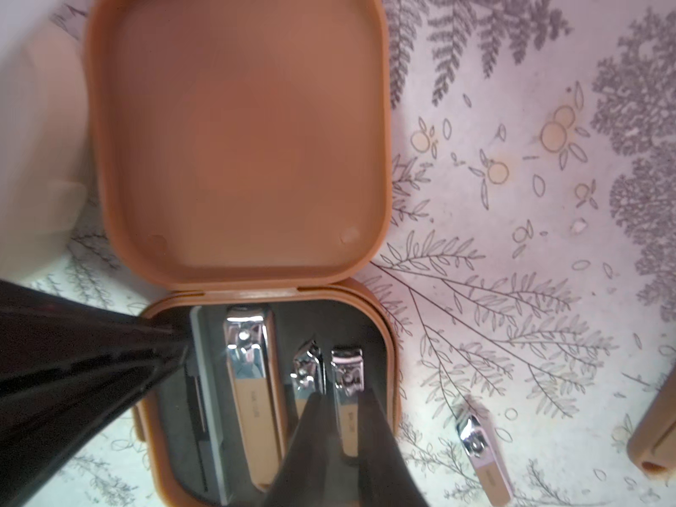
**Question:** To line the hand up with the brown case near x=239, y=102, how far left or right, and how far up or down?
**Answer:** 4.0 centimetres to the left, 8.6 centimetres up.

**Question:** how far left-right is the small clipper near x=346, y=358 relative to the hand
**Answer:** 0.2 centimetres to the right.

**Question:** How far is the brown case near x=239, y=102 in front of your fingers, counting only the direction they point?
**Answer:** 5.9 centimetres.

